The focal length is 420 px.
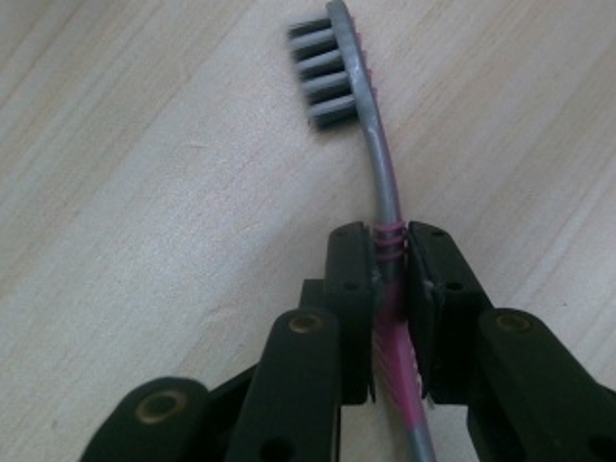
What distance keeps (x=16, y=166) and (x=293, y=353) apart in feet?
0.31

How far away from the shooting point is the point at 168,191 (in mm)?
114

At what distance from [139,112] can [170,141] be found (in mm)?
11

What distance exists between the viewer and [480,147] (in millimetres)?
115

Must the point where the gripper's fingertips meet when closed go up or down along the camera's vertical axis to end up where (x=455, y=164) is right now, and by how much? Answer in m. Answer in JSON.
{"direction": "up", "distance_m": 0.026}

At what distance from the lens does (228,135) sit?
11.4cm

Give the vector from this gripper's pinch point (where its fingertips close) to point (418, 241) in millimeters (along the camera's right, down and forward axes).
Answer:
(4, -5, -24)

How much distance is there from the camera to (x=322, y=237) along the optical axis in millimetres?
115

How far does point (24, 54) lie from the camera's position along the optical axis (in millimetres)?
112

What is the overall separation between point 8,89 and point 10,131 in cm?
1.1

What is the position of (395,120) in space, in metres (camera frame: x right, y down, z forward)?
(0.024, -0.031, 0.114)

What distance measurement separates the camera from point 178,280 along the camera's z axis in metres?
0.12

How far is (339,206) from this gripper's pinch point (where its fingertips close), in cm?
1.8

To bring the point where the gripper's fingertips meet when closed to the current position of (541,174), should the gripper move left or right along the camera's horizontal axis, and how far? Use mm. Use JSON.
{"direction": "right", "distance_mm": 48}

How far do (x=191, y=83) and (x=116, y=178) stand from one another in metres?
0.03

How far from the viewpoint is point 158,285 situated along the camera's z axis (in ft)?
0.38

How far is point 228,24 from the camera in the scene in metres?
0.11

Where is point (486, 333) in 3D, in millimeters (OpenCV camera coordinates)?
(29, 17, 66)

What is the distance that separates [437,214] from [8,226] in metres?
0.11

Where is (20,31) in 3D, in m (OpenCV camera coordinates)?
(-0.072, -0.050, 0.112)

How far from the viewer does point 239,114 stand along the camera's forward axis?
114mm
